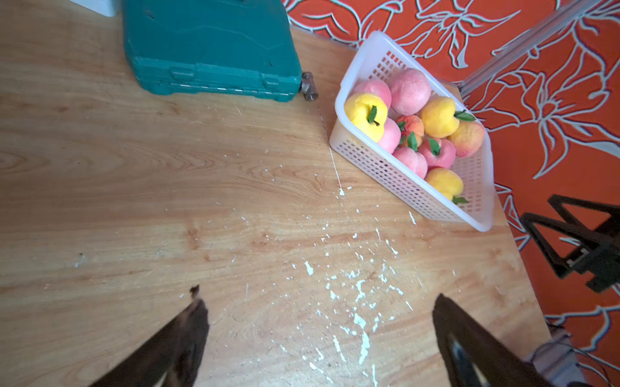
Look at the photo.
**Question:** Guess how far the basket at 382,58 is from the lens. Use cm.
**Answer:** 43.2 centimeters

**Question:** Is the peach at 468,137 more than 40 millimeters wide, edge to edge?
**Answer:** yes

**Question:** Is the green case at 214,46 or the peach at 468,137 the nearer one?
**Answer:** the green case

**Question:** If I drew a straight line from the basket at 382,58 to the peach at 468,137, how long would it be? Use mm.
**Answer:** 232 millimeters

